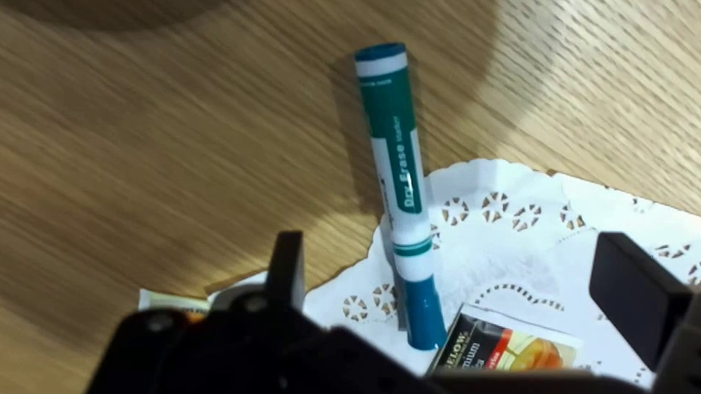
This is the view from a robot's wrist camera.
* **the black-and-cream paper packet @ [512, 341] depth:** 25.9 cm
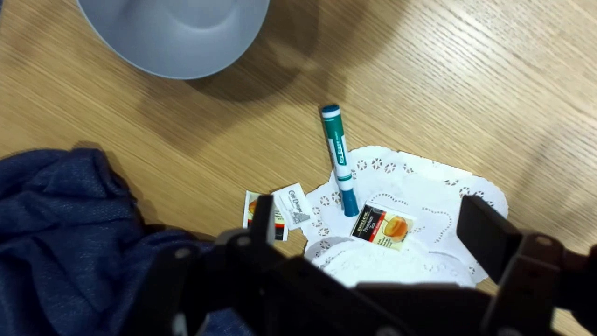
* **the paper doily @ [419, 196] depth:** 39.9 cm
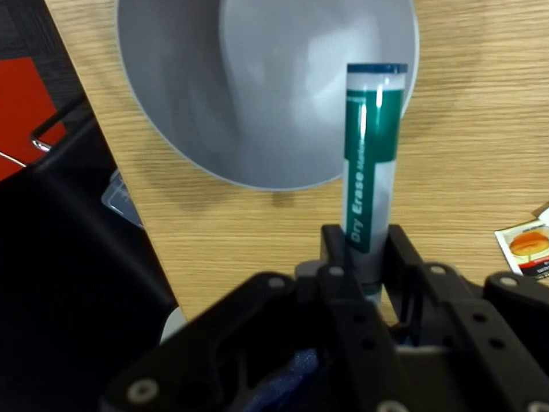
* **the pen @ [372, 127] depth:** 13.1 cm
